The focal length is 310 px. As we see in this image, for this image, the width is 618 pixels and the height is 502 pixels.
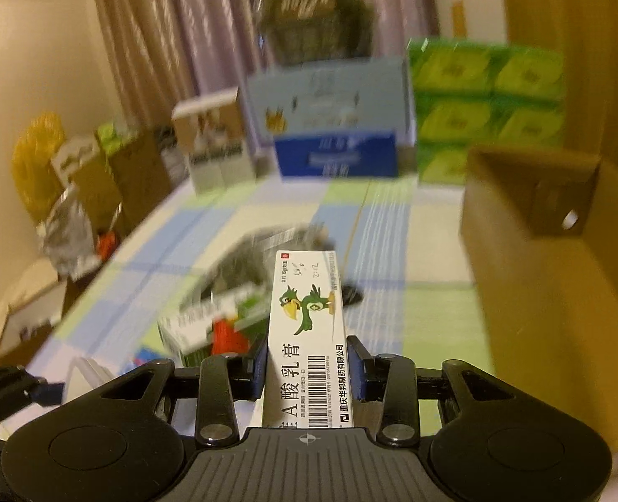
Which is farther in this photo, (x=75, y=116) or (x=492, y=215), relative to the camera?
(x=75, y=116)

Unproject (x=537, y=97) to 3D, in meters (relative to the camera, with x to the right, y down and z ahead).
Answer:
(0.353, -0.245, 0.341)

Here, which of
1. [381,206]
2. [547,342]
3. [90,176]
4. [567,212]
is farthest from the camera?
[90,176]

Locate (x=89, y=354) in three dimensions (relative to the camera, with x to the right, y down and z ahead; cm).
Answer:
(-28.5, 12.9, 31.3)

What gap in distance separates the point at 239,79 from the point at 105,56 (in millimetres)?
985

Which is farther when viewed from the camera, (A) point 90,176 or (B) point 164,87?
(B) point 164,87

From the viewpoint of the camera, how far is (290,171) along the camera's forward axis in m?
0.589

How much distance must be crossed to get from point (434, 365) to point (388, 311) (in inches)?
3.10

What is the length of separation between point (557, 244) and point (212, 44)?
5.400 ft

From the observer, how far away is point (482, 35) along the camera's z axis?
59.0 cm

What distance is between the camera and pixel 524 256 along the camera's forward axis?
0.171 meters

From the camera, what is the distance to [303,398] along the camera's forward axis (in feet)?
0.369

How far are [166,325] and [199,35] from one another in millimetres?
1606

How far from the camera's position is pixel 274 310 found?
14.3 centimetres

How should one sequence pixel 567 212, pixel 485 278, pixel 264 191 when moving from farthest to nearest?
pixel 264 191 > pixel 567 212 > pixel 485 278

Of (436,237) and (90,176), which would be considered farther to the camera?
(90,176)

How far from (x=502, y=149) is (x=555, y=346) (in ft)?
0.859

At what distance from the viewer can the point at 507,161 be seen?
30.2 cm

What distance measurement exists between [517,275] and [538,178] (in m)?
0.212

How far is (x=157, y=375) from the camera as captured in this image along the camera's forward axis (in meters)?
0.075

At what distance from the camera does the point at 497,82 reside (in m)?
0.359

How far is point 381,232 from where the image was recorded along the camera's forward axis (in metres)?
0.421

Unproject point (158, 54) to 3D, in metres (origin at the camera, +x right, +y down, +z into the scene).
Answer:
(-0.834, -1.117, 1.344)
